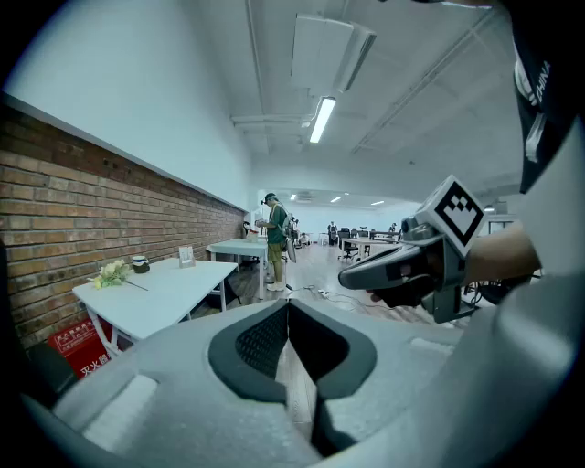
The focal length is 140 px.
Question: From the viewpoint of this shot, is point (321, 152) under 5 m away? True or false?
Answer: True

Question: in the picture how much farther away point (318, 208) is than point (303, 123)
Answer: 3.05 m

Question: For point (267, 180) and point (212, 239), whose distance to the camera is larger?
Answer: Point (267, 180)

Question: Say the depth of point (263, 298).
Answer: 1.88 m

